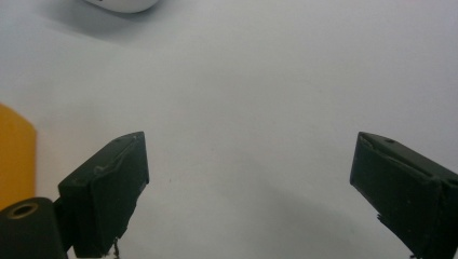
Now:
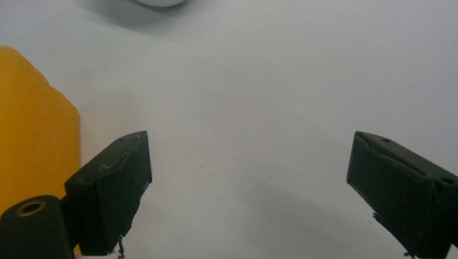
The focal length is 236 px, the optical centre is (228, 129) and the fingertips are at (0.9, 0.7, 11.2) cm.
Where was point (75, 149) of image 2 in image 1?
[29, 166]
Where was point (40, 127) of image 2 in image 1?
out of view
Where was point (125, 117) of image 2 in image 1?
[89, 130]
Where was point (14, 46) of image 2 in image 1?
out of view
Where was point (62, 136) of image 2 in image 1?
[11, 153]
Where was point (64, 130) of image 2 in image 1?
[14, 146]
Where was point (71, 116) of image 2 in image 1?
[25, 132]
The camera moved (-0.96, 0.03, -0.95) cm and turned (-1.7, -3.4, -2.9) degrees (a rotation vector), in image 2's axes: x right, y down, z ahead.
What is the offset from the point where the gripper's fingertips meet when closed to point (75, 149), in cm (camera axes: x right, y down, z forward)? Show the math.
Same point in image 1: (29, 166)
Lens distortion: small
Without the rotation = (29, 166) rotated by (1.7, 3.4, 2.9) degrees = (51, 148)
Parallax in x = 51 - 75 = -24 px
Pixels from centre = 51 - 228 = -177 px
Depth = (focal length * move right - pixels from centre * move ahead) / parallax = (236 * (-0.96) - (-177) * (-0.95)) / (-24) = (-226.56 - 168.15) / (-24) = -394.71 / (-24) = 16.4 cm
Right of the camera ≈ -10.8 cm
Down from the camera ≈ 1.4 cm
Offset = (right, down, depth) - fingertips = (-10.8, 1.4, 16.4) - (0.9, 0.7, 11.2) = (-11.7, 0.7, 5.2) cm
Between the fingers? no
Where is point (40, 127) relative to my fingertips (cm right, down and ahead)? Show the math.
Same point in image 1: out of view, so can't triangulate
Depth ≈ 12.9 cm
Right of the camera = (x - centre x) * depth / focal length = (40 - 228) * 12.9 / 236 = -10.3 cm
Down from the camera = (y - centre y) * depth / focal length = (127 - 129) * 12.9 / 236 = -0.1 cm
Offset = (right, down, depth) - fingertips = (-10.3, -0.1, 12.9) - (0.9, 0.7, 11.2) = (-11.2, -0.8, 1.7) cm
Between the fingers? no
